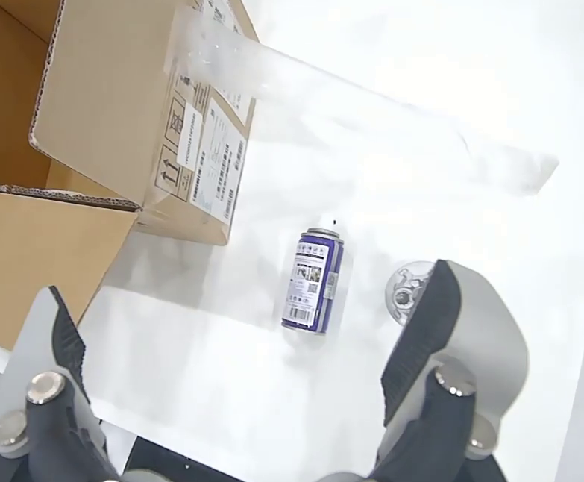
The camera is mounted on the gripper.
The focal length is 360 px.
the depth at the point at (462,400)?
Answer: ~2.9 inches.
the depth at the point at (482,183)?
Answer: ~14.0 inches.
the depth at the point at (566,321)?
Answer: ~12.8 inches.
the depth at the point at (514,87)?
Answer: ~14.2 inches.
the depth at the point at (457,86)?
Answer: ~14.7 inches.
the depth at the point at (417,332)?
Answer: ~3.7 inches.
